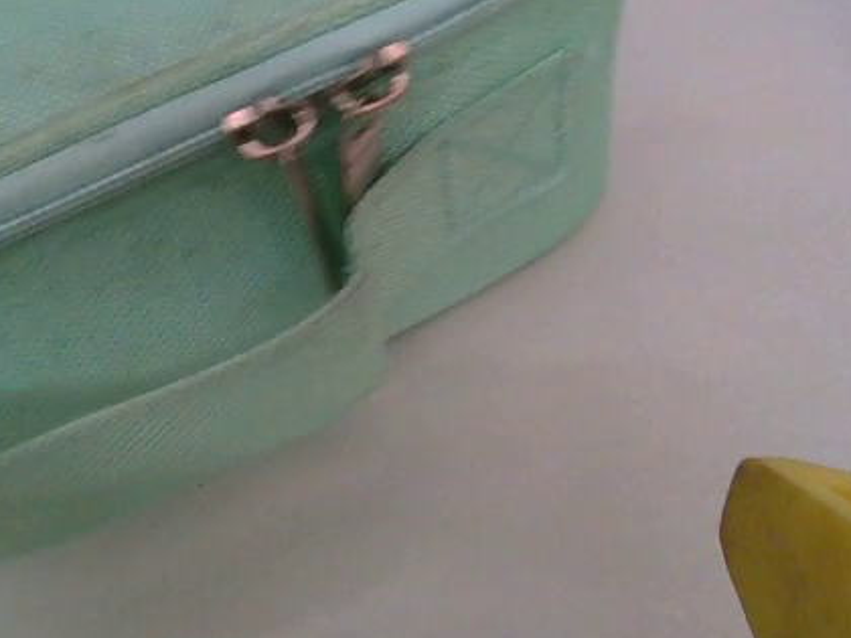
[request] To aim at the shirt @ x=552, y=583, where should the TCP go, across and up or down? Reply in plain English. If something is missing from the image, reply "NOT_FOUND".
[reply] NOT_FOUND
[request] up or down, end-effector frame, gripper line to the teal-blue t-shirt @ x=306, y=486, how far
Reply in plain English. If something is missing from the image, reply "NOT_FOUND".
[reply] NOT_FOUND
